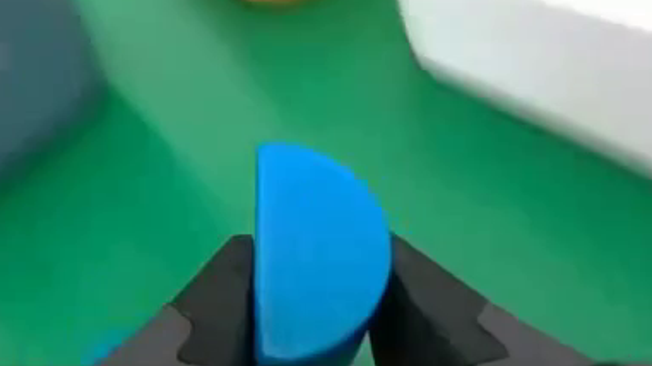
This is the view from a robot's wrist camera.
half-round blue block position in the image - 317,259
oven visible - False.
line length the spot at pixel 632,50 to the spot at pixel 622,123 - 2.8 cm.
camera depth of the spot at pixel 62,255 - 20.8 cm.
